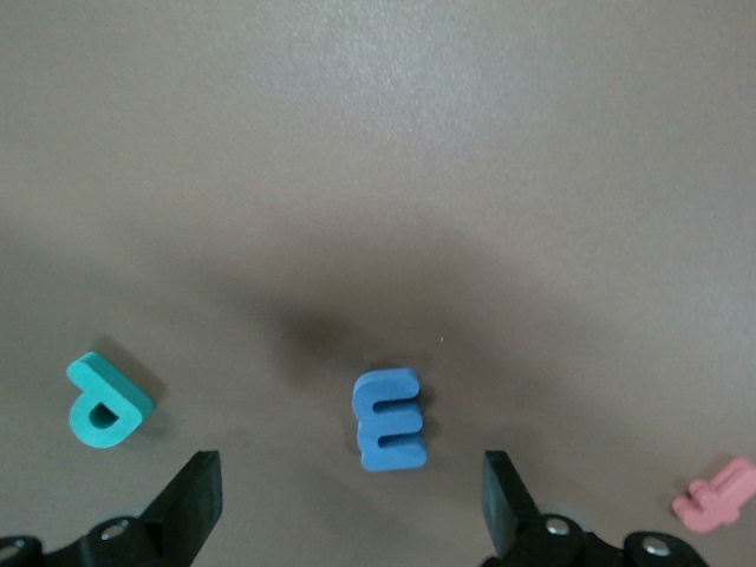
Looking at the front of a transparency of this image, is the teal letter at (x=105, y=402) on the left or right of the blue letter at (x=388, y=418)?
left
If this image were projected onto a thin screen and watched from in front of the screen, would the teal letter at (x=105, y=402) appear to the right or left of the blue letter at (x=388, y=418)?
left
